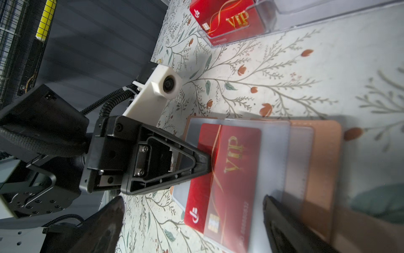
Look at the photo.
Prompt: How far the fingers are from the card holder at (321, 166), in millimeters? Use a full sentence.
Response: Measured at the fingertips, my distance to the card holder at (321, 166) is 78 millimeters.

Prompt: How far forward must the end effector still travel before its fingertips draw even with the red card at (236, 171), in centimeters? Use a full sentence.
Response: Only counting the approach direction, the red card at (236, 171) is forward of the fingertip plane by 2.2 centimeters.

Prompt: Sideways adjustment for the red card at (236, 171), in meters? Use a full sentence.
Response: With respect to the gripper tips, the lateral displacement of the red card at (236, 171) is 0.034 meters to the right.

